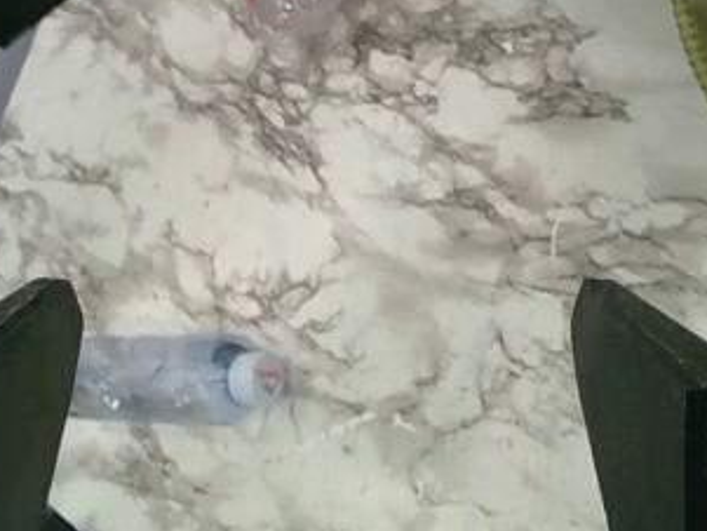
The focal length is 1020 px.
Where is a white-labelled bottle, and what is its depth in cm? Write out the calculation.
Position in the image: (156, 379)
Opposite edges: (179, 337), (179, 424)
Apparent span = 424 − 337 = 87 px
Physical span ≈ 5.6 cm
Depth = focal length × physical span / apparent span = 1020 × 5.6 / 87 = 65.7 cm
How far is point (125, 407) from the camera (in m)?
0.688
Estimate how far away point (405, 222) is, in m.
0.605
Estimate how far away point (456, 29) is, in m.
0.619
